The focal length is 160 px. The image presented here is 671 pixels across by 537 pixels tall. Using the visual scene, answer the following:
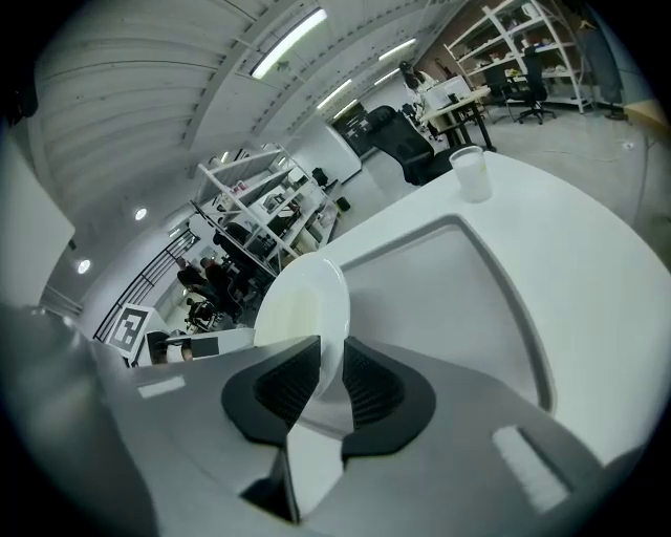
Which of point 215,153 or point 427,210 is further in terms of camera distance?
point 215,153

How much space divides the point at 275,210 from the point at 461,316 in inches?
74.29

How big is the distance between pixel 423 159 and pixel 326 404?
116.2cm

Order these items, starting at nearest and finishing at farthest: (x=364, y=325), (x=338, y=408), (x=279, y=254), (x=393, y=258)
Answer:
1. (x=338, y=408)
2. (x=364, y=325)
3. (x=393, y=258)
4. (x=279, y=254)

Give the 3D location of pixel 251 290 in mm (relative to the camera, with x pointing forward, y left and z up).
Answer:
(2632, 1518, -488)

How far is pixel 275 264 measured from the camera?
1.954 metres

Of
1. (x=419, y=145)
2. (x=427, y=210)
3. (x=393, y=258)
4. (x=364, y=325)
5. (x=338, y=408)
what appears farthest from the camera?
(x=419, y=145)

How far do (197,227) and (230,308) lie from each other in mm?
5576

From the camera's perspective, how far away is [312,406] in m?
0.139

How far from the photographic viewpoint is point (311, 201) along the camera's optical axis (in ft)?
8.232

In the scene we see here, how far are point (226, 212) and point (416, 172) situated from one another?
1.758 metres

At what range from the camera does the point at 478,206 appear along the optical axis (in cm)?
16.7

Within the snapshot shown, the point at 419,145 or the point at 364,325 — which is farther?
the point at 419,145

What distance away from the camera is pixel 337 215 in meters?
3.050

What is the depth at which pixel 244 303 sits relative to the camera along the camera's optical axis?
251.8cm

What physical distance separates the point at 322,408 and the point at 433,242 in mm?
228

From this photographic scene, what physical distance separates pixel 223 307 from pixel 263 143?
3.473 metres

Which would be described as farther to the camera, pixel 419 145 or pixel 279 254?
pixel 279 254

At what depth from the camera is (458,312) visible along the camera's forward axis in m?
0.112

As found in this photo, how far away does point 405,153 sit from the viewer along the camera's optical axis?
3.364ft

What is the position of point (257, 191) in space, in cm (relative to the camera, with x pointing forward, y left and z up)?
(177.8, 98.3, 90.2)

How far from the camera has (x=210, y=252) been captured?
573.3 centimetres

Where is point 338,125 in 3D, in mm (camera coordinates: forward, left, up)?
(4273, -90, 4568)
